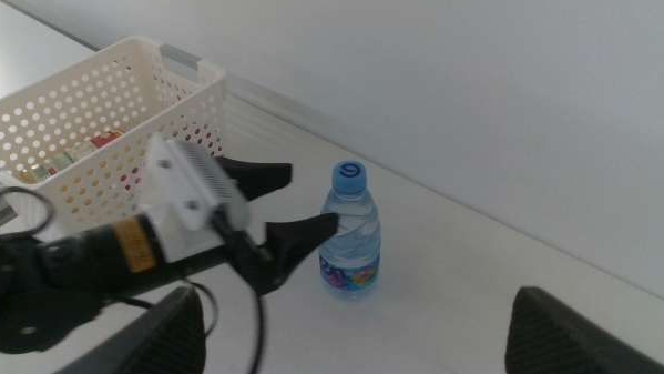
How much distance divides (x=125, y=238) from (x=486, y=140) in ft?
1.362

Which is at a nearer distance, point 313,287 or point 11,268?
point 11,268

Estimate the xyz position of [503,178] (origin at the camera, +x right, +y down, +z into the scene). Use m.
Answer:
(0.204, -0.010, 0.600)

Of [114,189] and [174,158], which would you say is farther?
[114,189]

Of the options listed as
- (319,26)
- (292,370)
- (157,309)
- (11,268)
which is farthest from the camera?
(319,26)

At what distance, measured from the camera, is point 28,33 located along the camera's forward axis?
0.992m

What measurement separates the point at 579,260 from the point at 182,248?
0.471 m

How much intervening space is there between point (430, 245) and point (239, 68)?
41.2 cm

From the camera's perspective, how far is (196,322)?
113 millimetres

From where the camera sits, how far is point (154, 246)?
1.089ft

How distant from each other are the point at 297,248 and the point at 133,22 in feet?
2.336

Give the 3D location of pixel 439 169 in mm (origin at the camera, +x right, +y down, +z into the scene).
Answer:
(140, -23, 654)

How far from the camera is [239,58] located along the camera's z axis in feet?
2.546

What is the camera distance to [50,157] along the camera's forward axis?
2.142 feet

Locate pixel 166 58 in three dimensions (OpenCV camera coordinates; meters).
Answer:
(-0.221, -0.172, 0.671)

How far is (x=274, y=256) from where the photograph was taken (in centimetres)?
36.0

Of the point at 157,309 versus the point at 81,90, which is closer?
the point at 157,309

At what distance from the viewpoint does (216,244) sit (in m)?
0.349

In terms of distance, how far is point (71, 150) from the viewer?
26.54 inches

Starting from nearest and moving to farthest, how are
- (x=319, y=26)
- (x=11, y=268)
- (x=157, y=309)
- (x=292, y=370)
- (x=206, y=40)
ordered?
(x=157, y=309) → (x=11, y=268) → (x=292, y=370) → (x=319, y=26) → (x=206, y=40)

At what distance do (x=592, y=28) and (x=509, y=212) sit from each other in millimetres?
246

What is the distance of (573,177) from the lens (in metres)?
0.542

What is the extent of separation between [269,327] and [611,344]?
46.3 centimetres
